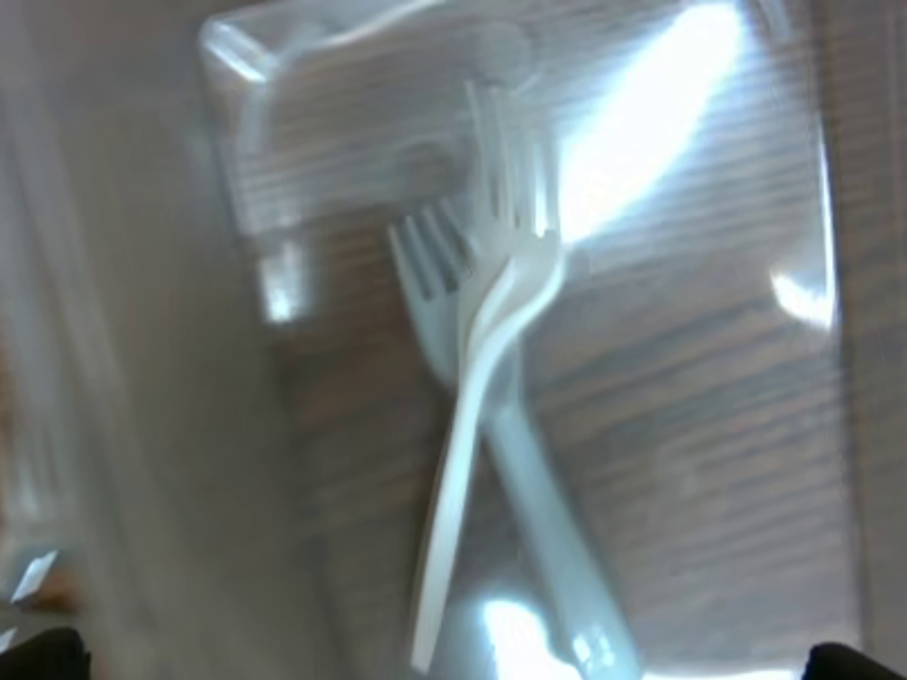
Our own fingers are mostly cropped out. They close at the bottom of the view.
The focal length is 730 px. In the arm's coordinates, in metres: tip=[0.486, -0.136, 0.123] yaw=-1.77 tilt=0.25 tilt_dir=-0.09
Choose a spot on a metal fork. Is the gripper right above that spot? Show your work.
Metal fork: pixel (433, 244)
Going straight down, the gripper lands at: (457, 433)
Gap right in the image ≈ -0.008 m
Gap up in the image ≈ 0.055 m
Image right, in the arm's axes = (cos(yaw), sin(yaw)) = (cos(-1.77), sin(-1.77)) = (-0.198, -0.980)
Image up, in the arm's axes = (-sin(yaw), cos(yaw)) = (0.980, -0.198)
Move = gap right * image right + gap up * image up = -0.008 * (-0.198, -0.980) + 0.055 * (0.980, -0.198) = (0.055, -0.003) m
Goal = tip + move = (0.486, -0.136) + (0.055, -0.003) = (0.541, -0.139) m
Distance to move = sqrt(0.055^2 + (-0.003)^2) = 0.055 m
Lined up (within 0.02 m)? 0.055 >= 0.02, so no
